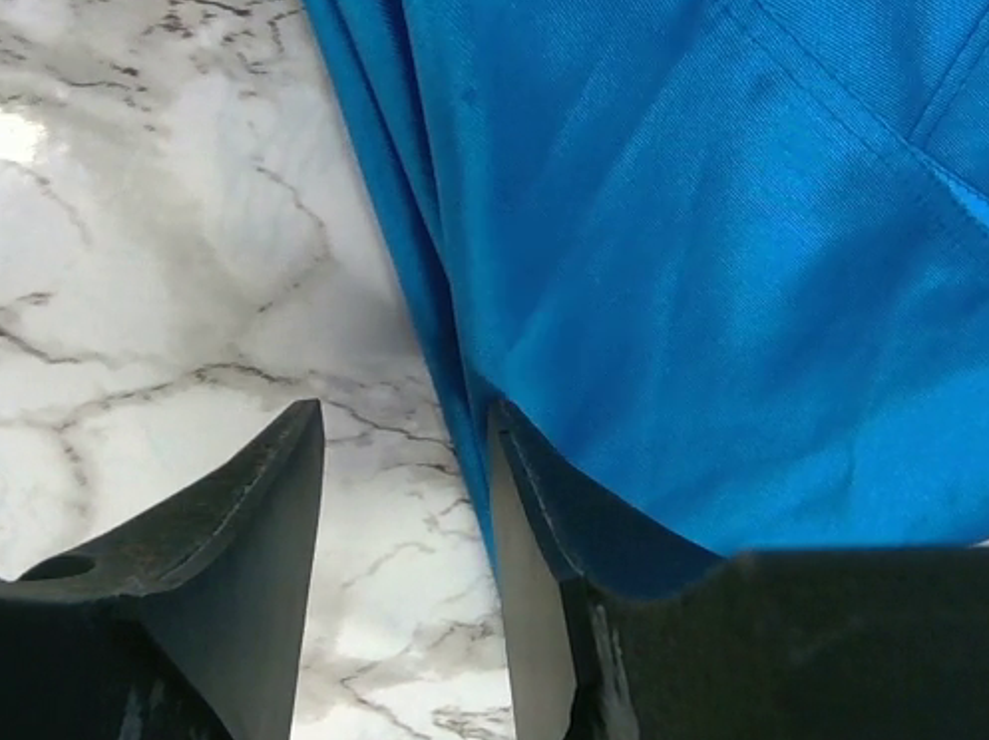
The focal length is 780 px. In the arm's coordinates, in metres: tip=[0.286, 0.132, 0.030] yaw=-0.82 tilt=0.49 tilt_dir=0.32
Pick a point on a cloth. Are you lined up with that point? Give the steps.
Cloth: pixel (705, 108)
Spot straight below the gripper: (388, 376)
Error right in the picture ≈ 0.063 m
Error up in the picture ≈ 0.053 m
Picture right, in the arm's axes = (cos(yaw), sin(yaw)) = (cos(-0.82), sin(-0.82)) = (0.682, -0.731)
Picture up, in the arm's axes = (-sin(yaw), cos(yaw)) = (0.731, 0.682)
Move = error right × picture right + error up × picture up = 0.063 × (0.682, -0.731) + 0.053 × (0.731, 0.682) = (0.082, -0.010) m
Goal = tip + move = (0.286, 0.132) + (0.082, -0.010) = (0.368, 0.122) m
Distance to move = √(0.082² + (-0.010)²) = 0.083 m
Lined up (within 0.02 m)? 0.083 ≥ 0.02, so no
